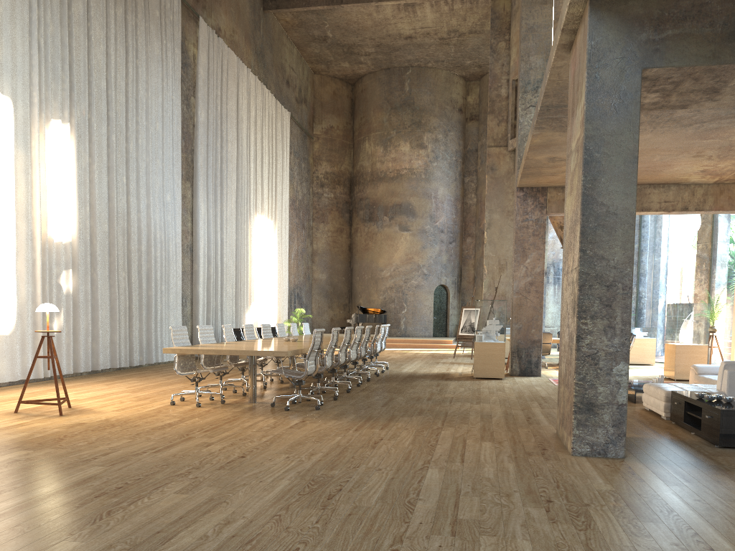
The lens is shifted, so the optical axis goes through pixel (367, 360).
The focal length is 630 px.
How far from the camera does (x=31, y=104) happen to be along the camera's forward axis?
33.3ft

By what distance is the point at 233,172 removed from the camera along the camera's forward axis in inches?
720

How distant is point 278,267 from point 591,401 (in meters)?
18.2

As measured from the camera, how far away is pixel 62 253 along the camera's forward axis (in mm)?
10931

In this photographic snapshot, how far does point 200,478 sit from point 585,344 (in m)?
3.35

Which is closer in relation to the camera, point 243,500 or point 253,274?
point 243,500

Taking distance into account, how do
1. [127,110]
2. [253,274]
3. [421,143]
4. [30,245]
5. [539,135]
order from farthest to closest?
[421,143], [253,274], [127,110], [30,245], [539,135]

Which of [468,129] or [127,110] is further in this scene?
[468,129]

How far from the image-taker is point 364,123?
2728cm

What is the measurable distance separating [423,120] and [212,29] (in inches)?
461

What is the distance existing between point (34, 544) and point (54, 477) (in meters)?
1.43

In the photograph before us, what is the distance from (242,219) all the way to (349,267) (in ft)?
33.7

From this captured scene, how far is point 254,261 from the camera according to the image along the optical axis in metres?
20.1

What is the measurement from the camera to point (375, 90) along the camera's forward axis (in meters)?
26.8

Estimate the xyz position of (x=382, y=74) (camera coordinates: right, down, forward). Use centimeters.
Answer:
(62, -1202, 2652)

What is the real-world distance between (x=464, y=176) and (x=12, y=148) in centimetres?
2119

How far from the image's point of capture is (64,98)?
10.9 m

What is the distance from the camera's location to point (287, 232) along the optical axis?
23549mm

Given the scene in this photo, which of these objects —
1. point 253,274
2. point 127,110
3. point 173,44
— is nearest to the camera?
point 127,110

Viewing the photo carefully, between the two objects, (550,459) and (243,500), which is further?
(550,459)

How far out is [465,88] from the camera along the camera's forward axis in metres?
27.5

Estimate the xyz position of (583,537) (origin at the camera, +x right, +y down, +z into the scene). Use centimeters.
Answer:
(118, 96, 343)

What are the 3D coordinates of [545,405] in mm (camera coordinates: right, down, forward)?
(2452, 618, 8670)
